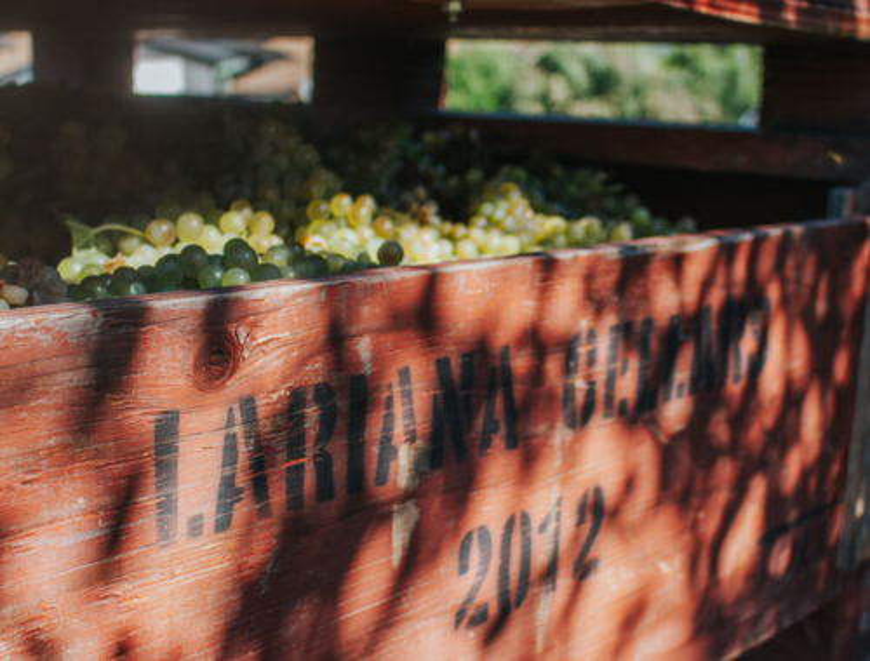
Operator: Less than 180 cm from the camera: is that where the number 2012 at (526, 557) is?
A. Yes B. No
Robot: A
Operator: camera to pixel (291, 409) distance pls
A. 65 cm B. 148 cm C. 98 cm
Robot: A
Operator: 50 cm — is the knot in wood at (216, 360) closer than that to the camera?
A. Yes B. No
Robot: B
Operator: Work out how far the number 2012 at (526, 557) is from the green leaf at (89, 232).
A. 65 cm B. 36 cm
Robot: B
Operator: Now find how far pixel (787, 237) is from the knot in wood at (216, 360).
A. 44 cm B. 27 cm
Robot: A
Operator: Estimate how far from the lens pixel (787, 237) is.
A. 45 cm B. 11 cm C. 22 cm D. 89 cm
Robot: D
Operator: Is pixel (630, 413) out past 100 cm from the camera?
A. Yes B. No
Robot: B
Operator: what is distance of the green leaf at (89, 232) to the camera
A. 87 cm B. 41 cm
Robot: A
